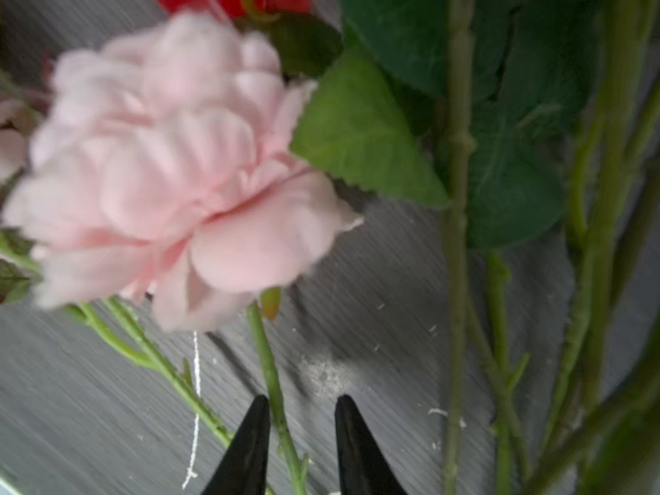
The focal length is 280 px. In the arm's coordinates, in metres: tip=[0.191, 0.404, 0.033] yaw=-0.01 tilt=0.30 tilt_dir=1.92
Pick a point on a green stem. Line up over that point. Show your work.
Green stem: at (295, 480)
Where the gripper would land: (307, 370)
Gap right in the picture ≈ -0.005 m
Gap up in the picture ≈ -0.049 m
Picture right, in the arm's axes = (cos(yaw), sin(yaw)) = (cos(-0.01), sin(-0.01)) = (1.000, -0.010)
Picture up, in the arm's axes = (-sin(yaw), cos(yaw)) = (0.010, 1.000)
Move = gap right × picture right + gap up × picture up = -0.005 × (1.000, -0.010) + (-0.049) × (0.010, 1.000) = (-0.005, -0.049) m
Goal = tip + move = (0.191, 0.404) + (-0.005, -0.049) = (0.186, 0.355) m
Distance to move = √((-0.005)² + (-0.049)²) = 0.049 m
Lined up to begin with (within 0.02 m)? 0.049 ≥ 0.02, so no
